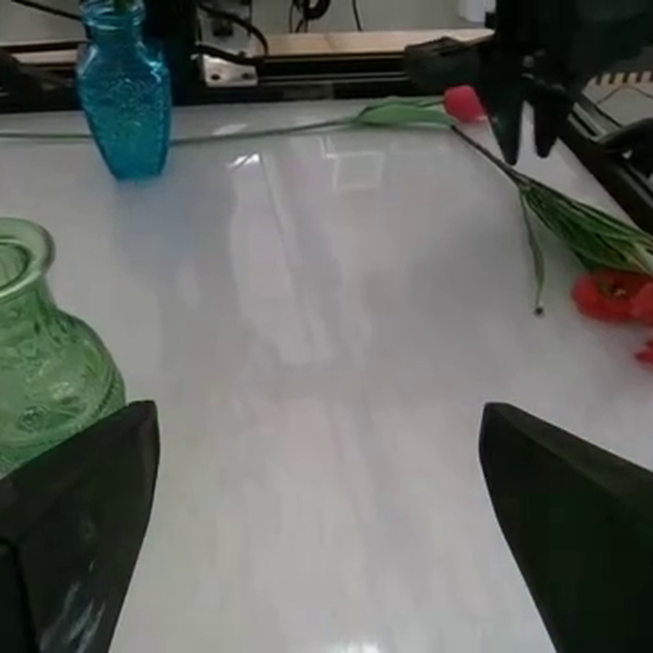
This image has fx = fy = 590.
**Is it true that the green vase at column 38, row 389 is anywhere but the right half of the image?**
yes

**A puck slides from the green vase at column 38, row 389 horizontally toward the right border of the image. Will it go over the image's central vertical line?**
yes

**To nudge the small blue vase at column 124, row 78 with the gripper, which way should the gripper head, right or left, from the camera's view?**
left

**Would a depth camera at this viewpoint give the green vase at column 38, row 389 a lesser depth reading than the small blue vase at column 124, row 78?**
yes

**To centre the small blue vase at column 124, row 78 by extending the frame, which side should I extend, right or left?**
left

